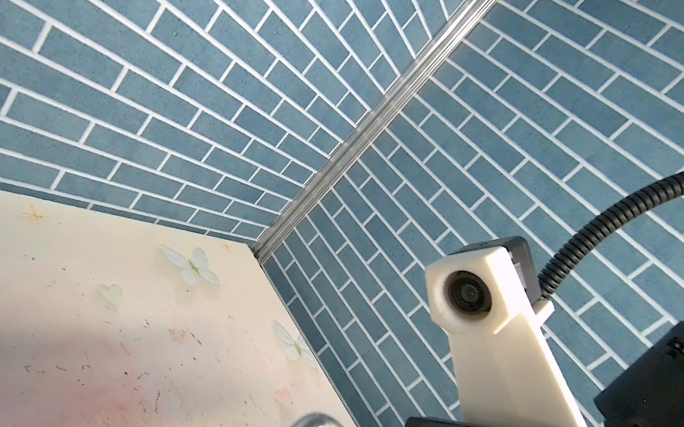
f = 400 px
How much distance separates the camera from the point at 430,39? 802 mm
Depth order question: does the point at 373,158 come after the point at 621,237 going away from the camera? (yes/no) Yes
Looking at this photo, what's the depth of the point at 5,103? 400 mm
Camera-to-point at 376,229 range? 845 mm
